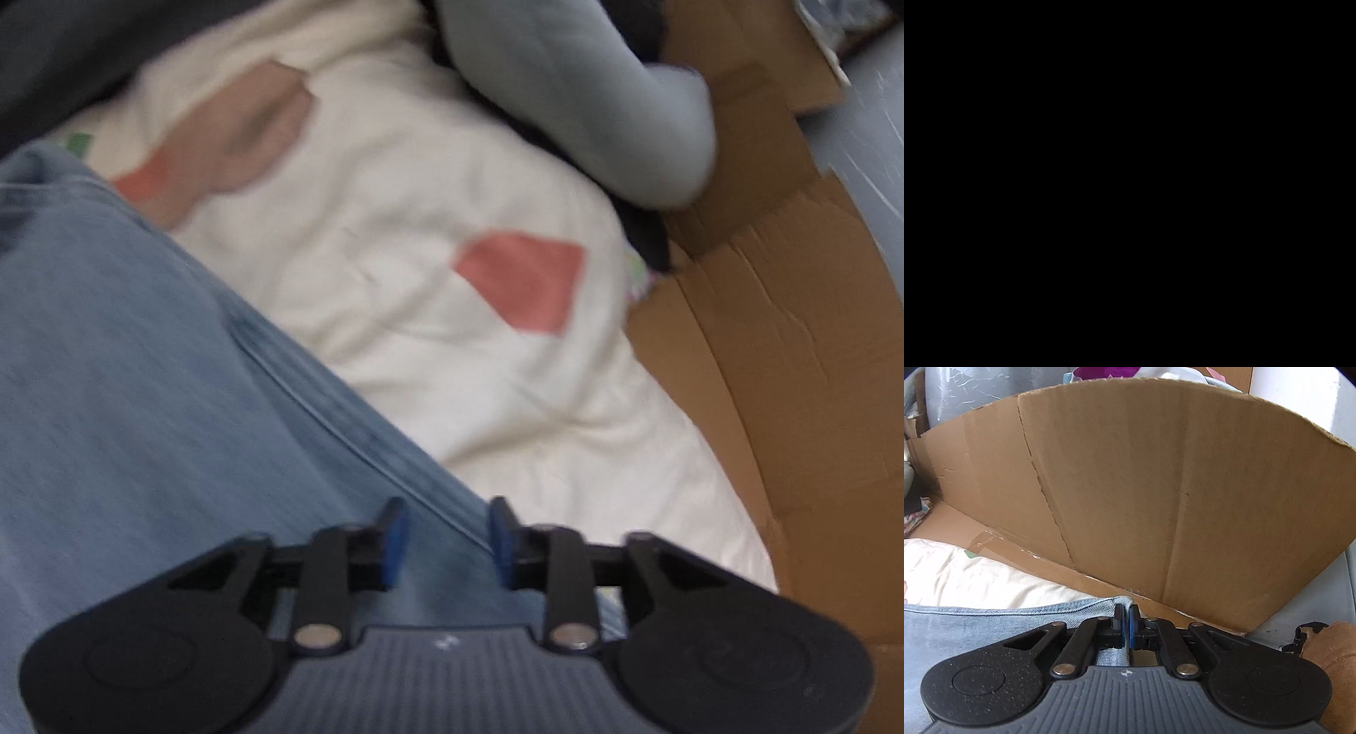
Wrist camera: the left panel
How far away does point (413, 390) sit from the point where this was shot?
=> Around 0.172 m.
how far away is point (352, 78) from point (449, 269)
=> My estimate is 0.111 m.
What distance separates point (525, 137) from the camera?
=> Looks like 0.206 m.
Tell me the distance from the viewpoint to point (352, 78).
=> Approximately 0.179 m.
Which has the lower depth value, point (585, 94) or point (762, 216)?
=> Point (585, 94) is closer to the camera.
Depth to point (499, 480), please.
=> Roughly 0.188 m from the viewpoint.
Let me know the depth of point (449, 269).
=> Approximately 0.181 m.
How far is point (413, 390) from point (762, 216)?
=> Just about 0.350 m.
